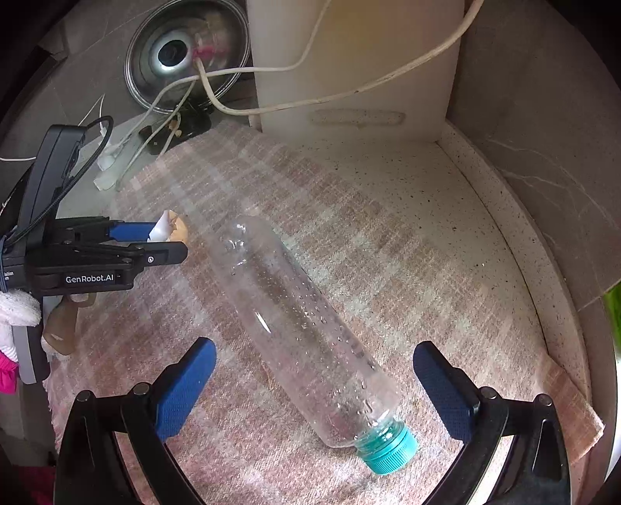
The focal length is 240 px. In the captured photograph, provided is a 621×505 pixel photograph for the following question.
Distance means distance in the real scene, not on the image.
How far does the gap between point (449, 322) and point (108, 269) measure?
0.237m

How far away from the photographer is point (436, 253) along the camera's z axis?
0.191m

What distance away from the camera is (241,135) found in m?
0.277

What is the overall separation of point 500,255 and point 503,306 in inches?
2.49

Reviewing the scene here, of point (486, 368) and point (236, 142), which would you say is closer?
point (486, 368)

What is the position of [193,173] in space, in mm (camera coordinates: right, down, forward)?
(-152, -119, 257)

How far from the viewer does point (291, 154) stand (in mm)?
254

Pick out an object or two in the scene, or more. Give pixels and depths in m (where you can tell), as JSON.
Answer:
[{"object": "plug", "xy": [106, 159]}, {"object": "clear plastic bottle", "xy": [295, 323]}, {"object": "steel pot lid", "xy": [186, 54]}, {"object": "teal cap", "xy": [388, 451], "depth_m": 0.093}, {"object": "eggshell", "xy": [171, 231], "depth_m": 0.185}, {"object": "white board", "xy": [349, 66], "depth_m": 0.208}]

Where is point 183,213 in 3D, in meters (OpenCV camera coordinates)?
(-0.140, -0.059, 0.224)

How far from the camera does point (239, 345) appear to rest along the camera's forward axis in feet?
0.527

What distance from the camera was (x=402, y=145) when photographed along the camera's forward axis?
0.290 meters

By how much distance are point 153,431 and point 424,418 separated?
0.524ft

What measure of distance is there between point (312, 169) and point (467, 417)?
24.6 centimetres

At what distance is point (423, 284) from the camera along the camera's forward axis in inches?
7.12

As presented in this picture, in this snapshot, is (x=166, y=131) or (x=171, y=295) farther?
(x=166, y=131)

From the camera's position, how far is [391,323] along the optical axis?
0.550 feet

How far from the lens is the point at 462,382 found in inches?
2.68
